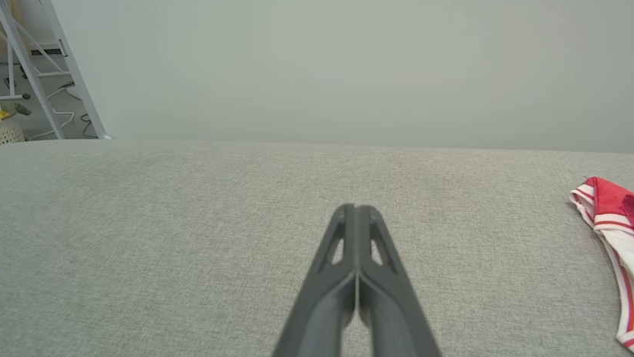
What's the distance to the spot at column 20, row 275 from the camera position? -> roughly 12.4 in
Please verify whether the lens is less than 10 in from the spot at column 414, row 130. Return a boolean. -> false
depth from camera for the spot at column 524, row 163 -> roughly 16.2 in
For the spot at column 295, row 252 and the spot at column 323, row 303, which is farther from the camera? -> the spot at column 295, row 252
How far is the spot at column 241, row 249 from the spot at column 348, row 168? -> roughly 6.4 in
